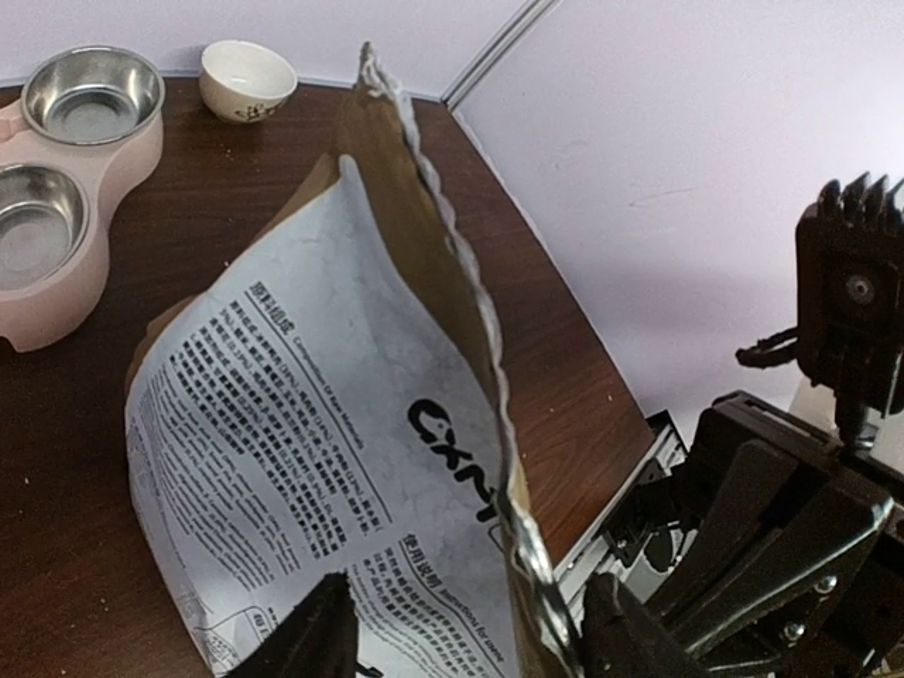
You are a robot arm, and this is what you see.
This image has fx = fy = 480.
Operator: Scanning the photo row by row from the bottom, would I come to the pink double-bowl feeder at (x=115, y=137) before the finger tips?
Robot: No.
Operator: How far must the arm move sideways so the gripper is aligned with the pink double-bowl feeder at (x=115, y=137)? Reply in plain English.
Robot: The lateral offset of the pink double-bowl feeder at (x=115, y=137) from the gripper fingertips is 29.8 cm left.
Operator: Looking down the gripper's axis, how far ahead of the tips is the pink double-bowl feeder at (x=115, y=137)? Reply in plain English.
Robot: Depth-wise, along the approach, the pink double-bowl feeder at (x=115, y=137) lies in front of the fingers by 28.0 cm.
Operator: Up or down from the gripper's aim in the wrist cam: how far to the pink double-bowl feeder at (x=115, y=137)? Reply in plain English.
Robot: In the eye-in-hand camera, the up/down gap between the gripper's aim and the pink double-bowl feeder at (x=115, y=137) is 12.9 cm up.
